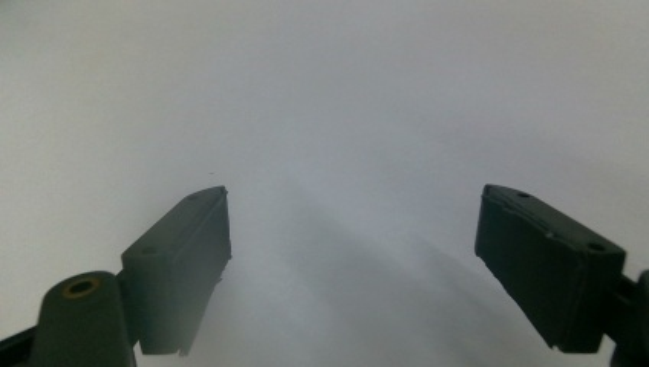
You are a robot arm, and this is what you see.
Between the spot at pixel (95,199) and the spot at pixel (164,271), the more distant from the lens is the spot at pixel (95,199).
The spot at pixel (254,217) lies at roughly 14.8 cm from the camera.
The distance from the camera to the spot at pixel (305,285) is 13.2 cm.
